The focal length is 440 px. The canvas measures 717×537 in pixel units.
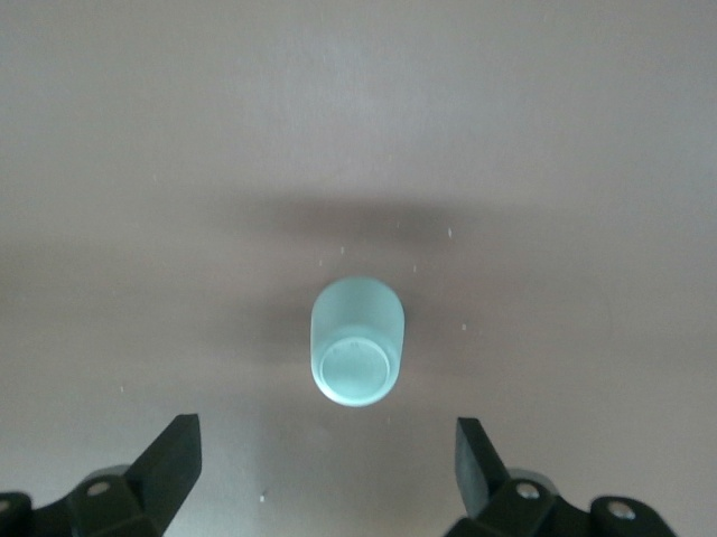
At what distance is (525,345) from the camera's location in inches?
14.12

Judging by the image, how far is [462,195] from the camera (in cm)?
32.7

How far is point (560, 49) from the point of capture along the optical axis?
0.300 meters

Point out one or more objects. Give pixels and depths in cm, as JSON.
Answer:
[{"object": "mint green cup", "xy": [356, 356], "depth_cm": 27.3}]

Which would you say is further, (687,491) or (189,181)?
(687,491)

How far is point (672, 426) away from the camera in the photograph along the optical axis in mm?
377

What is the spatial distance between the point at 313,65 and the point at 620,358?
33.8cm

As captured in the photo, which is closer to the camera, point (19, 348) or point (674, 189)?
point (674, 189)

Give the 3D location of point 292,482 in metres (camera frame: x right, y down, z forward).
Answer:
(-0.063, 0.196, 0.398)

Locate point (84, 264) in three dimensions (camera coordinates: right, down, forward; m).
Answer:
(-0.222, -0.005, 0.346)

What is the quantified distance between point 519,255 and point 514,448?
0.177 m

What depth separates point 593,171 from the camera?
0.321 metres

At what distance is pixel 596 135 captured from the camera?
0.315m

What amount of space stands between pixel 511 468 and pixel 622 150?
27.4 cm

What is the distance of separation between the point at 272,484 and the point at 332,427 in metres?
0.084

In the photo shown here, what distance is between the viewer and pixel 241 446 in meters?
0.389

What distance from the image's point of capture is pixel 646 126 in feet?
1.025

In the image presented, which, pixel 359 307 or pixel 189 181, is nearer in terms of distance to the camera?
pixel 359 307
